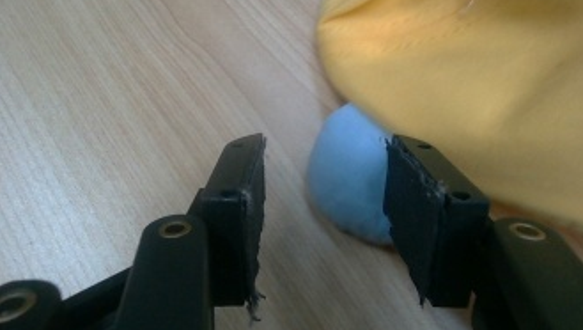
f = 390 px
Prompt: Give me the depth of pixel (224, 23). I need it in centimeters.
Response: 15.4 cm.

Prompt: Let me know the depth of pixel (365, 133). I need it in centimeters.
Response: 11.6 cm.

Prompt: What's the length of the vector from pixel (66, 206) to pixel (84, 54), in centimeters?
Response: 6.0 cm.

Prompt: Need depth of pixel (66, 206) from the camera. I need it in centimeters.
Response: 11.8 cm.

